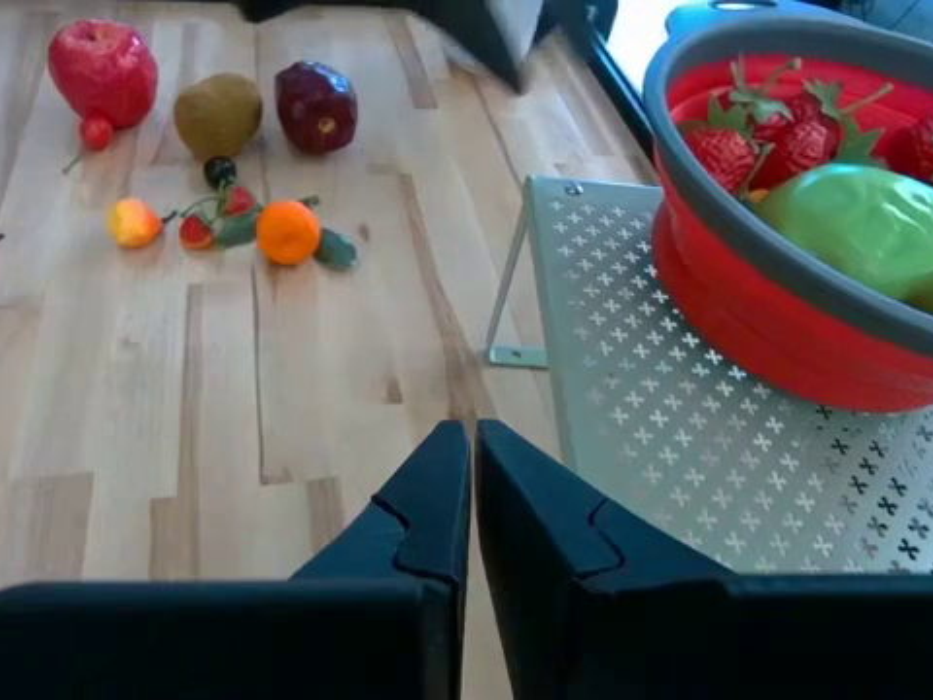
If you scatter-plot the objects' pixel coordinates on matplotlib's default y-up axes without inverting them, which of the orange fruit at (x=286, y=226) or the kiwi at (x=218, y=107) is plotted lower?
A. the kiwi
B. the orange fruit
A.

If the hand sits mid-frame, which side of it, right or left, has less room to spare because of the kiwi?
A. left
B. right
A.

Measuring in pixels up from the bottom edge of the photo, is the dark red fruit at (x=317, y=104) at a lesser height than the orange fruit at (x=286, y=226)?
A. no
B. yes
A.

